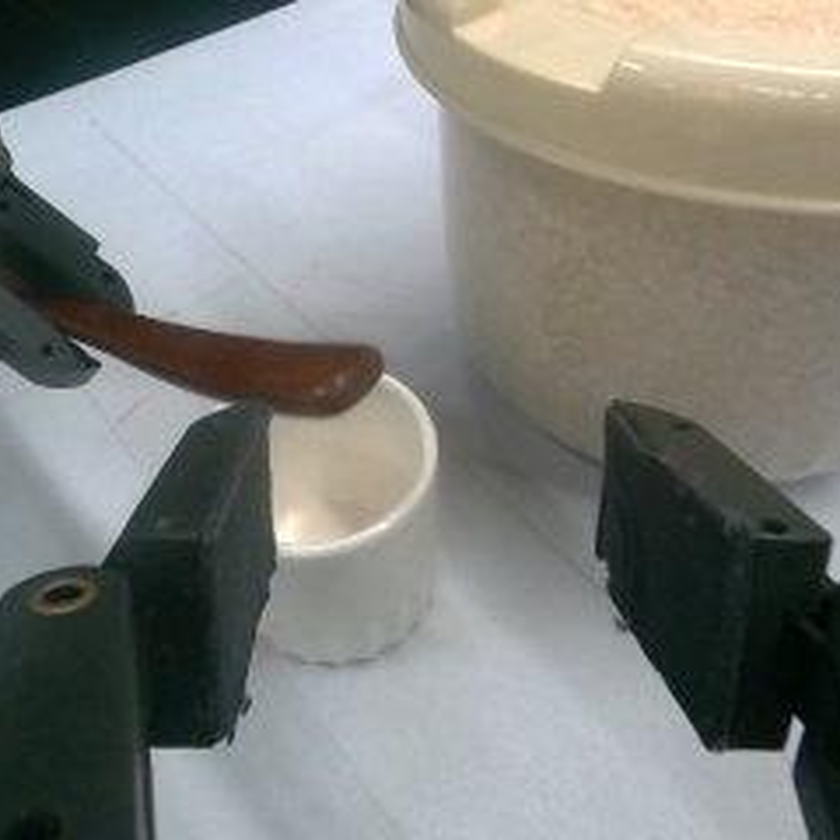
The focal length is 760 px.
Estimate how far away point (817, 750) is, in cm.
6.9
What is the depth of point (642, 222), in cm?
17.2
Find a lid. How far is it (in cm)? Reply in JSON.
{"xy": [817, 124], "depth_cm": 13.4}
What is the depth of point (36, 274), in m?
0.181
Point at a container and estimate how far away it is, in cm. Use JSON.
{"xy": [771, 208], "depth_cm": 14.5}
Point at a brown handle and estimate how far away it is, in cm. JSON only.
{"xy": [302, 376], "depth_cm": 13.5}
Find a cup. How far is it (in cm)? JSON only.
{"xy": [351, 463], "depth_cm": 23.8}
